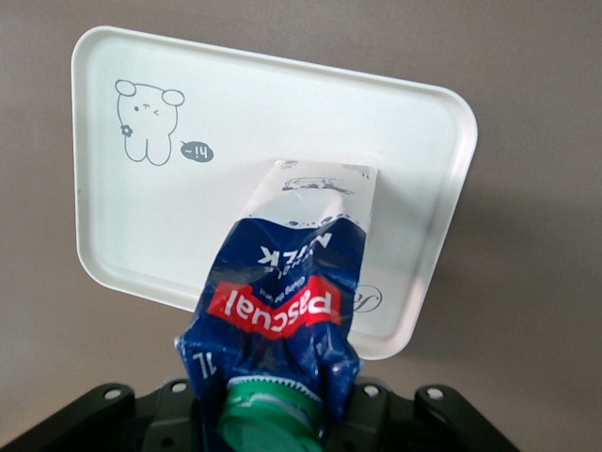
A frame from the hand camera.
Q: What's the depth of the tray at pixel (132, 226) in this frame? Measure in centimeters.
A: 33.1cm
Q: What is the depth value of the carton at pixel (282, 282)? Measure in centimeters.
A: 13.1cm
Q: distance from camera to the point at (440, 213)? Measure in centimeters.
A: 27.1cm
